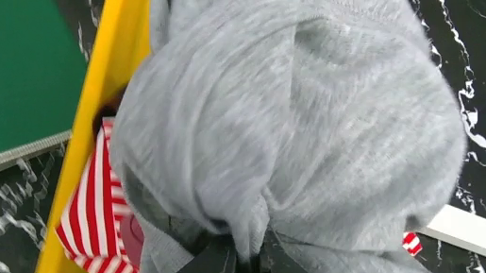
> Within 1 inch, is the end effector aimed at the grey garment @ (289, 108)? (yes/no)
no
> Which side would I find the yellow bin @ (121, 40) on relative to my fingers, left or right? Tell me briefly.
Looks like left.
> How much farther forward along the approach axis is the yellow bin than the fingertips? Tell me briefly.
About 7.3 inches.
